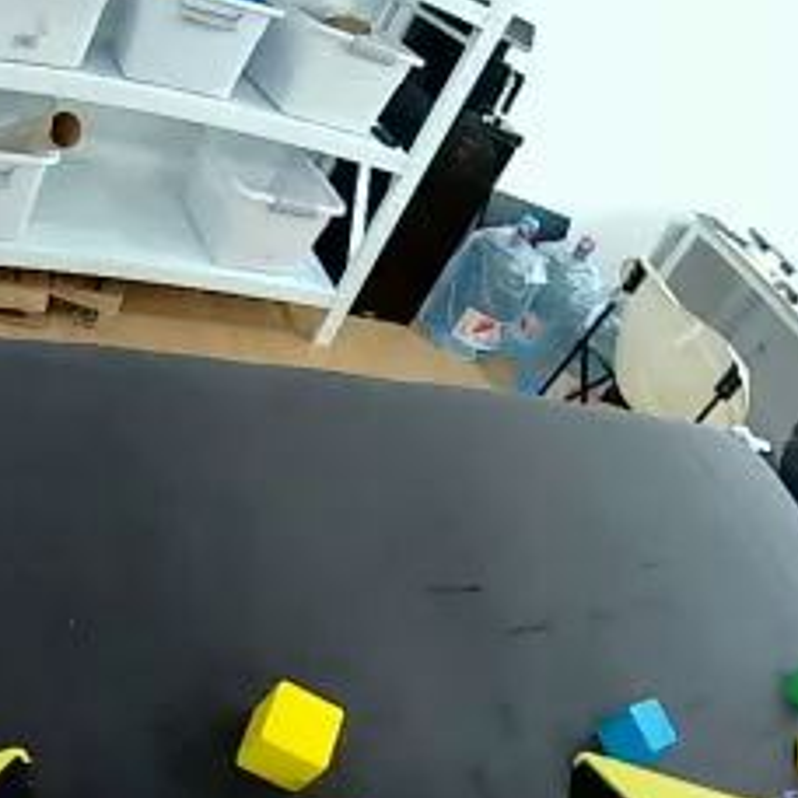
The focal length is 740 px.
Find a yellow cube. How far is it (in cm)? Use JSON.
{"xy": [292, 736], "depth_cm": 27.7}
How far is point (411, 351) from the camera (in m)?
2.09
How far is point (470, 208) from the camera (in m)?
1.88
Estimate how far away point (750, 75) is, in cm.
226.2
